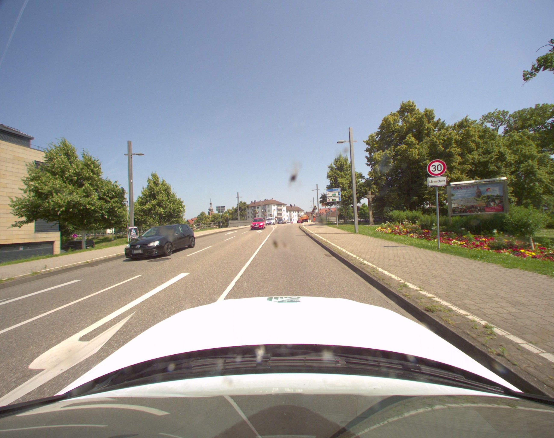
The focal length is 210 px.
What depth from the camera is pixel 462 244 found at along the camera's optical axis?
7.92 m

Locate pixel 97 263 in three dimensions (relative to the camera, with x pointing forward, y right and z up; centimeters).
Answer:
(892, -788, -194)

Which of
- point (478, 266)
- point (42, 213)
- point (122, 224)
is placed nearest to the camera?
point (478, 266)

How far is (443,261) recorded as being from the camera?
5.75 m

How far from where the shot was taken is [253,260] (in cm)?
766

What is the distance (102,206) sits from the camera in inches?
585

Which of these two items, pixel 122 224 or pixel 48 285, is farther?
pixel 122 224

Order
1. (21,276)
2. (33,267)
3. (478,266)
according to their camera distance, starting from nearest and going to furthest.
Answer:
(478,266) < (21,276) < (33,267)

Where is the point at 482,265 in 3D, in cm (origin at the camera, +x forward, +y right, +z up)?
(507, 493, -116)

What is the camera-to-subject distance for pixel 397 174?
25.2 m

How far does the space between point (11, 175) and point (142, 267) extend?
2331 cm

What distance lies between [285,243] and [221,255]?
4.18 m

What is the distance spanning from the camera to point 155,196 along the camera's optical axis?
22787mm

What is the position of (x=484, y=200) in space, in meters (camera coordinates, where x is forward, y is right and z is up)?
(13.09, 12.86, 1.06)

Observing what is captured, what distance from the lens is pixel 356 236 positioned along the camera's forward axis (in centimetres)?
1269

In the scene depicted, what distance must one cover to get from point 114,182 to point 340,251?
1790 cm

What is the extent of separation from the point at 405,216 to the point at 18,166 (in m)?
35.5

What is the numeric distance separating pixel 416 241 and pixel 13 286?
575 inches

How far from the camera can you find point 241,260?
25.1 ft

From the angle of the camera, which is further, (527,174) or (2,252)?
(527,174)

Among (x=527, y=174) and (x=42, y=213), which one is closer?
(x=42, y=213)

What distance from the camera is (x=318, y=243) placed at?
12001 mm

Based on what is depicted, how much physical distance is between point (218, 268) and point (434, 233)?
33.2ft
